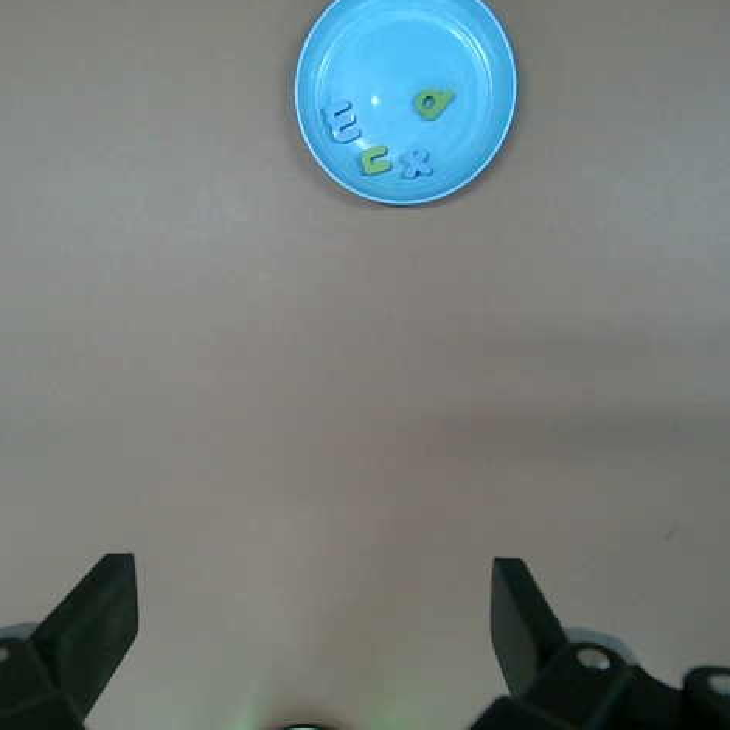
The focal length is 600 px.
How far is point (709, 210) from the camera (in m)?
0.567
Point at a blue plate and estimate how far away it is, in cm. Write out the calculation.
Pixel: (406, 66)
Edges: (295, 94), (516, 94)
Apparent size = 516 - 295 = 221 px
Physical size: about 19.8 cm
Distance from the camera = focal length * physical size / apparent size = 600 * 19.8 / 221 = 53.8 cm
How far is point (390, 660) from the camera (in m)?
0.664
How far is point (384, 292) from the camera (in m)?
0.595
